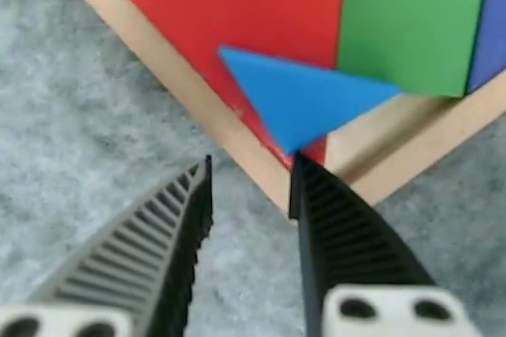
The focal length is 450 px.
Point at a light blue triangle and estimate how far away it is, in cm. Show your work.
Location: (301, 100)
Endpoints: (292, 153), (311, 66)
Size in pixels = sqrt((311 - 292)^2 + (153 - 66)^2) = 89 px
Real size ≈ 2.5 cm
Depth = focal length * real size / size in pixels = 450 * 2.5 / 89 = 12.6 cm
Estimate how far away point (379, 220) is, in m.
0.097
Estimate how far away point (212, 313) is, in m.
0.151
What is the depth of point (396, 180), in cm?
12.6
